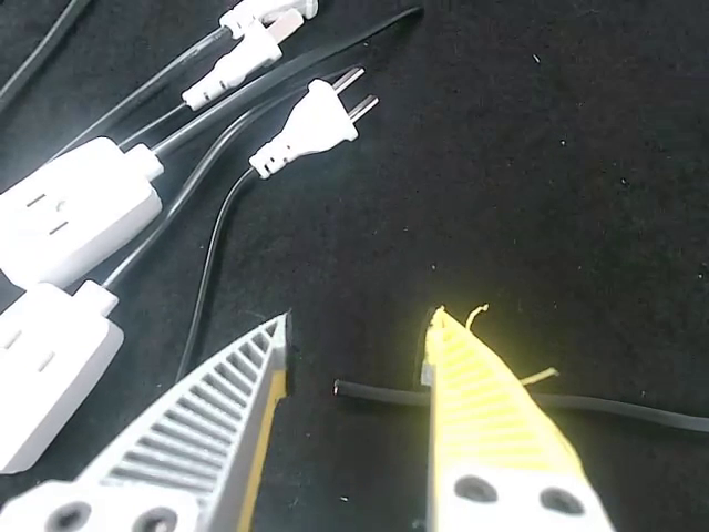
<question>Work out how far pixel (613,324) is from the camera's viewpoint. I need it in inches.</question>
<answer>7.3 in.</answer>
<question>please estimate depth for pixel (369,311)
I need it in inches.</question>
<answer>7.0 in.</answer>
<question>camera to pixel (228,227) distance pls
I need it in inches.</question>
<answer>7.1 in.</answer>
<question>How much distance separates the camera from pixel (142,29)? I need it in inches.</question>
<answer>7.9 in.</answer>
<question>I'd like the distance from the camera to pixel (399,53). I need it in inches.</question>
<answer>8.4 in.</answer>
